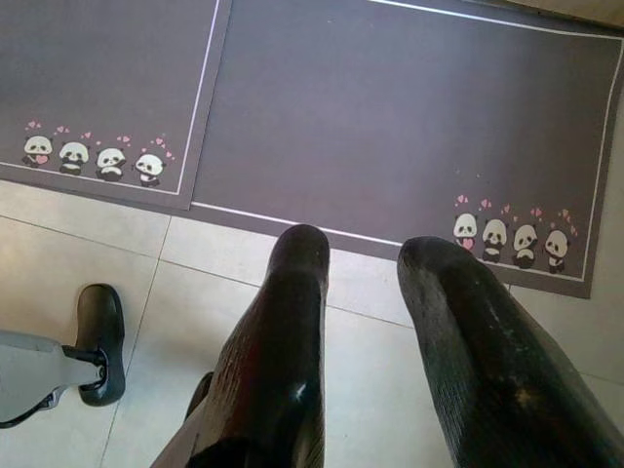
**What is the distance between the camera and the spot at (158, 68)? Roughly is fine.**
about 67 centimeters

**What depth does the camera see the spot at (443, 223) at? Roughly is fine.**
about 65 centimeters

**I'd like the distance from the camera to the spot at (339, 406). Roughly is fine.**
about 64 centimeters

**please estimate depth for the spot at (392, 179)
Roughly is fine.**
about 65 centimeters

